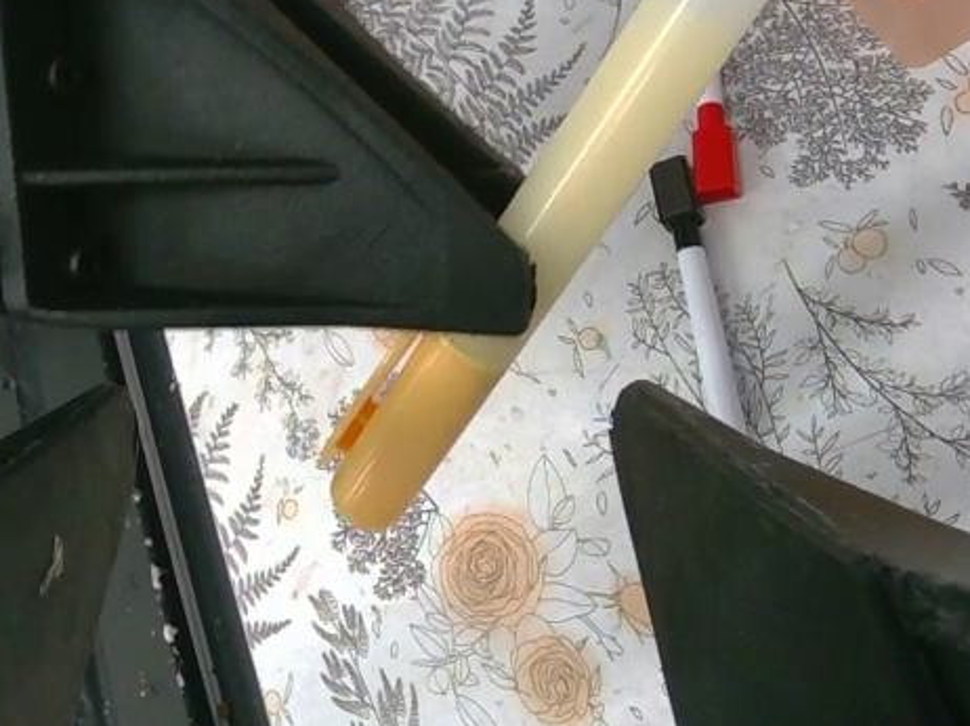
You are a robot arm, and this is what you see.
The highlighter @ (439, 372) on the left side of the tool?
nope
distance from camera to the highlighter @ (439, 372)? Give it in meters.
0.144
